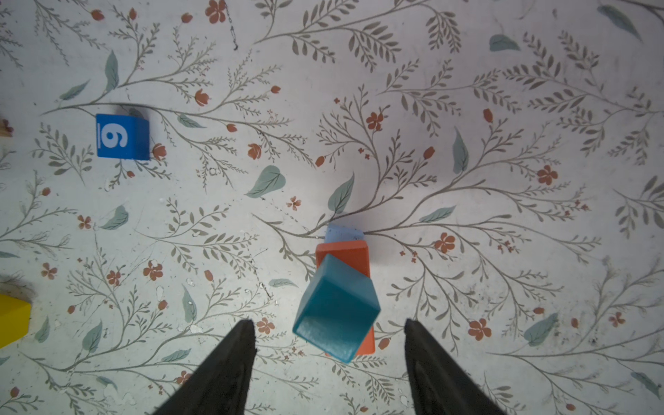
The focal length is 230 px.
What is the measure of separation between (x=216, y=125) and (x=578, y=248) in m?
0.302

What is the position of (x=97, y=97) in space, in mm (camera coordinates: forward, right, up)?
(184, -185, 78)

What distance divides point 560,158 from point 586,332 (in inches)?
5.39

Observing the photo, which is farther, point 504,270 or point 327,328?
point 504,270

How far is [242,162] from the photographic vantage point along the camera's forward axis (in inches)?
7.30

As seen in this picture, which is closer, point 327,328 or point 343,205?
point 327,328

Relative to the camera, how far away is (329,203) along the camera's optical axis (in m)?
0.187

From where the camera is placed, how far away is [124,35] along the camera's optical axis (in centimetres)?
17.9

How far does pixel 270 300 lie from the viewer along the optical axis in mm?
197

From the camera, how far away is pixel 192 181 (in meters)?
0.188

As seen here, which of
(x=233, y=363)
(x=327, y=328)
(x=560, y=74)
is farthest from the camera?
(x=560, y=74)

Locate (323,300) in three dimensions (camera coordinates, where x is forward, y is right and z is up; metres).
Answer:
(0.096, -0.003, -0.038)

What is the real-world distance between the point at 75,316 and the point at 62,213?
86 millimetres

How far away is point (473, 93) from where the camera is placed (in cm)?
17.5

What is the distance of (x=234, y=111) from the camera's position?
182mm

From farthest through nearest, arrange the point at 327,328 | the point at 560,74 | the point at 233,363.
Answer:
the point at 560,74 → the point at 327,328 → the point at 233,363

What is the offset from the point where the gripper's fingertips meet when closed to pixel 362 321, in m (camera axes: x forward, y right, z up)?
(0.002, 0.015, 0.004)

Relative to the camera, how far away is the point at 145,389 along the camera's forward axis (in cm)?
20.9

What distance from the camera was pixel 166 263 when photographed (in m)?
0.196

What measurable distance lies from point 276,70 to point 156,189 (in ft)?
0.437

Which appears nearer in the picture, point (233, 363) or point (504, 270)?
point (233, 363)

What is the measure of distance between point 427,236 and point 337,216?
0.242ft

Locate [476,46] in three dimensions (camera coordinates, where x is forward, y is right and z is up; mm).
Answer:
(171, 109, 108)

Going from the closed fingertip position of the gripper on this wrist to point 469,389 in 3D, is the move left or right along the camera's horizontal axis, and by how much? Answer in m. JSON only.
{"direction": "right", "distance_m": 0.038}

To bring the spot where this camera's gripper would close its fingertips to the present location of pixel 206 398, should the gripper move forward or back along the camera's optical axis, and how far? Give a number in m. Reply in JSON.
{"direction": "back", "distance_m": 0.034}

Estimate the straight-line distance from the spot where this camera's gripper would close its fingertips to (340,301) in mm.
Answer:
13

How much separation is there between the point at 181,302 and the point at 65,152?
14.9 cm
